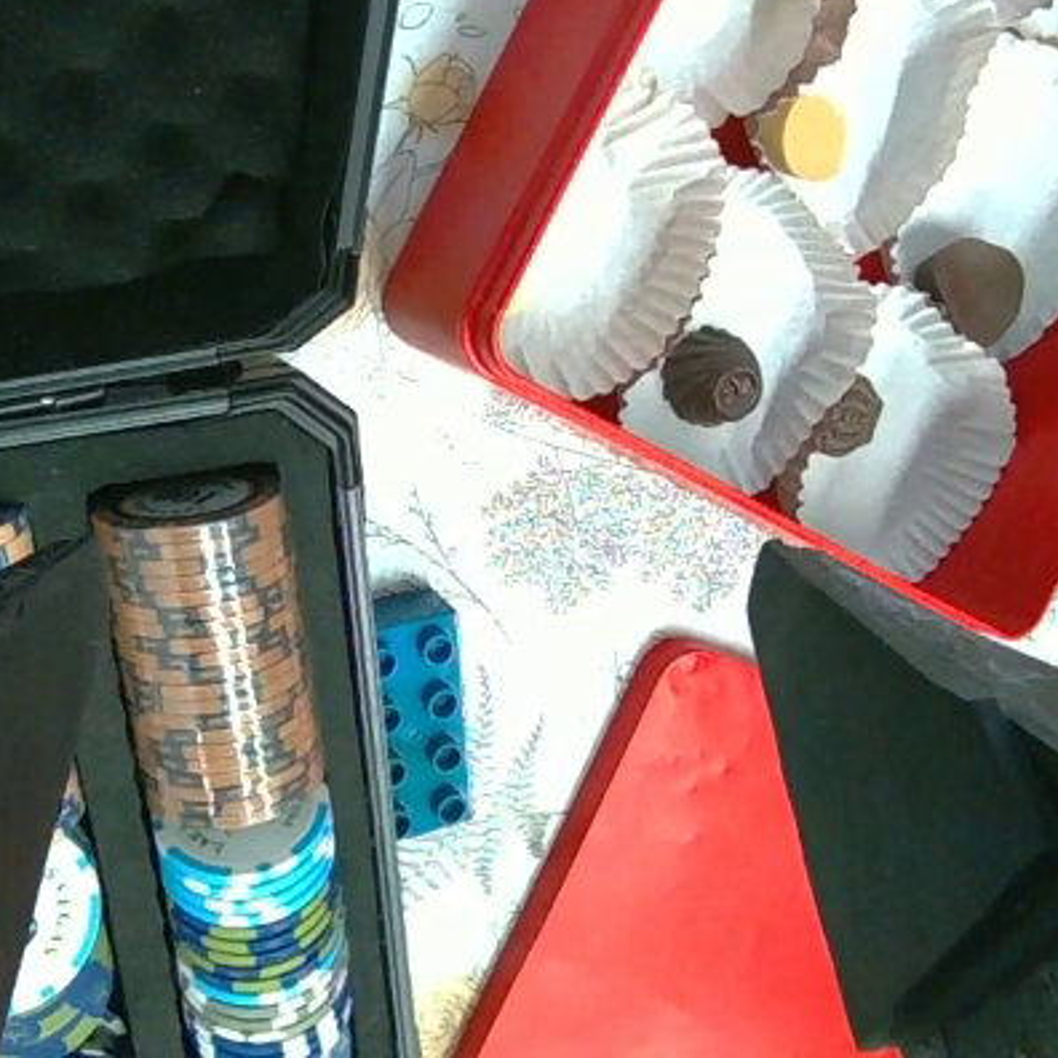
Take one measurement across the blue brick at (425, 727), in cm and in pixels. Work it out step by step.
Actual span ~ 6.8 cm
Edge pixels: (414, 588), (435, 833)
Span in the image = sqrt((435 - 414)**2 + (833 - 588)**2) = 246 px
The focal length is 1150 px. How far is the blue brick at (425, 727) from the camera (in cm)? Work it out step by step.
Distance = focal length * actual span / span in the image = 1150 * 6.8 / 246 = 31.8 cm
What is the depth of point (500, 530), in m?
0.33
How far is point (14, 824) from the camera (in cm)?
11.9
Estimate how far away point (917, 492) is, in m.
0.36
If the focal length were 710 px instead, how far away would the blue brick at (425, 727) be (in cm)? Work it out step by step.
Distance = focal length * actual span / span in the image = 710 * 6.8 / 246 = 19.6 cm
